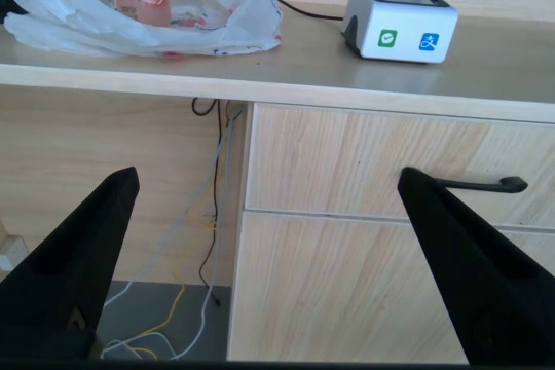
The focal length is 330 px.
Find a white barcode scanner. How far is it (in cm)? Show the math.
Location: (401, 29)
Opposite edges: (341, 31), (454, 31)
Span in the image = 454 - 341 = 113 px
Physical span ≈ 12.9 cm
Depth = focal length × physical span / span in the image = 330 × 12.9 / 113 = 37.7 cm
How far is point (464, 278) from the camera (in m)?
0.09
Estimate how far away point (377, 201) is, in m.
0.38
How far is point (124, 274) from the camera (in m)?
1.28
